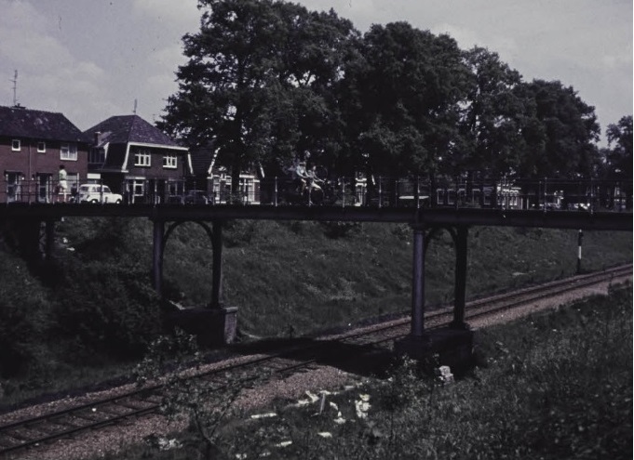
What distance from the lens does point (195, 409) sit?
12828 millimetres

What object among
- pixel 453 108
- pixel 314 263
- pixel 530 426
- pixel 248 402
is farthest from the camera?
pixel 453 108

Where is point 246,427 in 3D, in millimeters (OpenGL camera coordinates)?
(-1708, -4788, -16609)

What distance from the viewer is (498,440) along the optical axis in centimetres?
1223

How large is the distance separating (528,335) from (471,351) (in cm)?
277

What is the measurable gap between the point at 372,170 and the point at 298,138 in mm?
8143

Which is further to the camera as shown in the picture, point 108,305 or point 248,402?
point 108,305

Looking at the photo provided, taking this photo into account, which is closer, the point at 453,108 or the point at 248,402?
the point at 248,402

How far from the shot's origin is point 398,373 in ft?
58.7

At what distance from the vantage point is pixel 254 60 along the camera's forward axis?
45031 millimetres

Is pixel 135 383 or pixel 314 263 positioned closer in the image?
pixel 135 383

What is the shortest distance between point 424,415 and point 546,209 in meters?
9.01

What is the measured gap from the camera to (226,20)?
44.2 meters

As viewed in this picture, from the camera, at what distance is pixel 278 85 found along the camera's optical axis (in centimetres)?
4575

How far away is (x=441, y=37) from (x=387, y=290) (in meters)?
30.6

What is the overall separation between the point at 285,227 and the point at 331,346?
21470mm

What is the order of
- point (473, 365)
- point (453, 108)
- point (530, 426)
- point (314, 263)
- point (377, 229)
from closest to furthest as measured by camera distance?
point (530, 426), point (473, 365), point (314, 263), point (377, 229), point (453, 108)

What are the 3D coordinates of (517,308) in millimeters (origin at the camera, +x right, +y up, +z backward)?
(9948, -3933, -34188)

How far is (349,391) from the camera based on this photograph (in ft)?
67.3

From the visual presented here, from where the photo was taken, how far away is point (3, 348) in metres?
23.3

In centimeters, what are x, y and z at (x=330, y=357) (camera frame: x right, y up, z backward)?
(47, -464, -2505)

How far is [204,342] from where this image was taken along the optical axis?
2973 centimetres

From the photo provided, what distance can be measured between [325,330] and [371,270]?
45.0 feet
